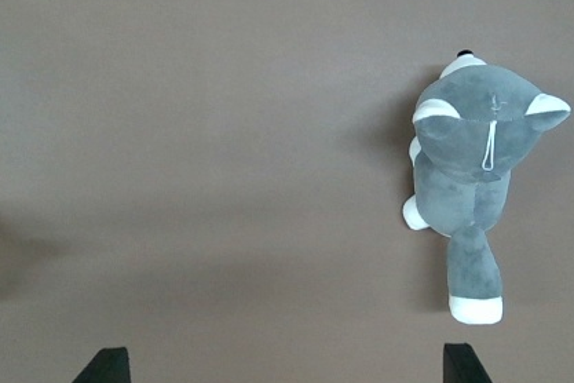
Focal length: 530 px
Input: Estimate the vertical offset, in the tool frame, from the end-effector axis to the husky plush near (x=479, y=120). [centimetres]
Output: Go 5.9 centimetres up.
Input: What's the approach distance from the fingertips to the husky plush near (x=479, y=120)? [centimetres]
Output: Approx. 31.1 centimetres.
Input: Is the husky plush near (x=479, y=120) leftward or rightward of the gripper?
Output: Confirmed: right.
